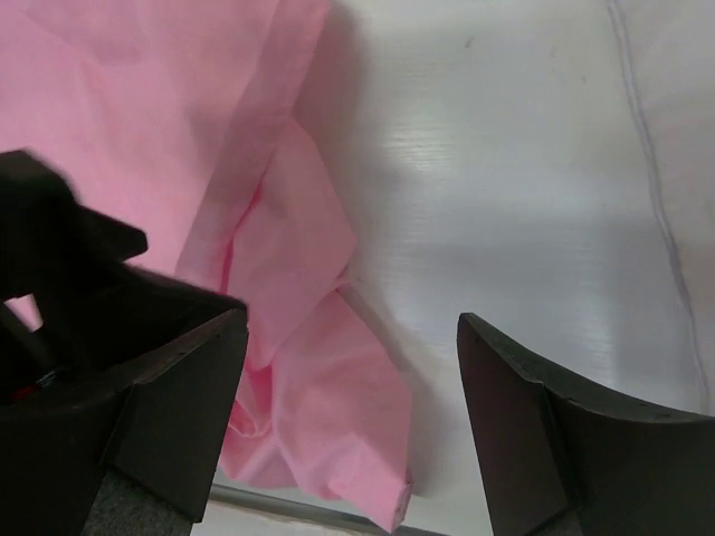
Estimate the camera's range to the surface at x=123, y=55.
A. 300 millimeters
B. 1495 millimeters
C. 512 millimeters
D. 875 millimeters
Answer:
A
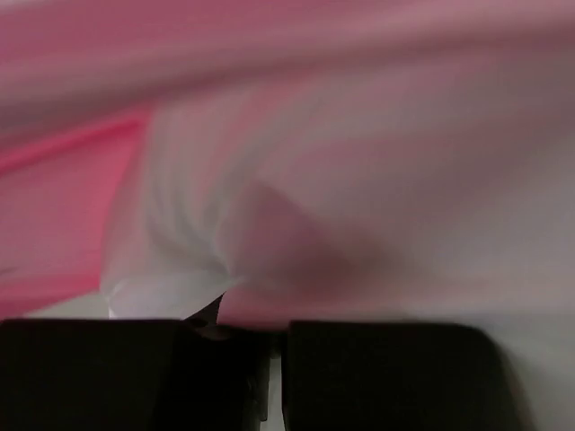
Estimate the camera's range to the surface at x=311, y=373.
A. 8 millimeters
B. 31 millimeters
C. 12 millimeters
D. 19 millimeters
Answer:
B
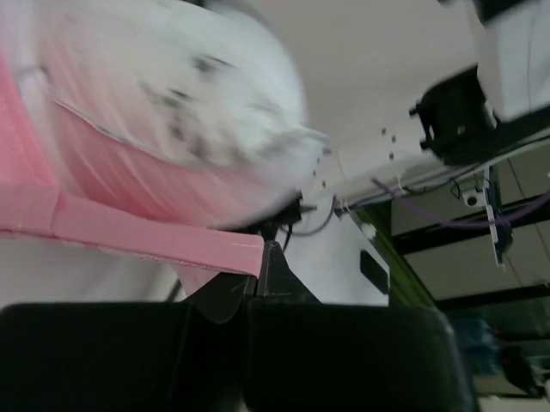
Estimate the camera's range to the surface at x=478, y=186.
A. 482 millimeters
B. 712 millimeters
C. 327 millimeters
Answer:
B
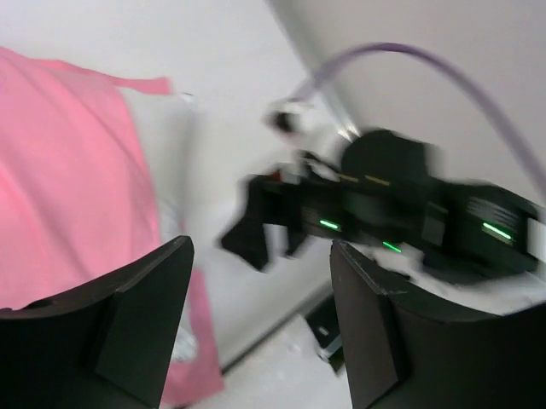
Estimate the camera's range to the surface at x=480, y=112.
A. 279 millimeters
B. 573 millimeters
Answer:
B
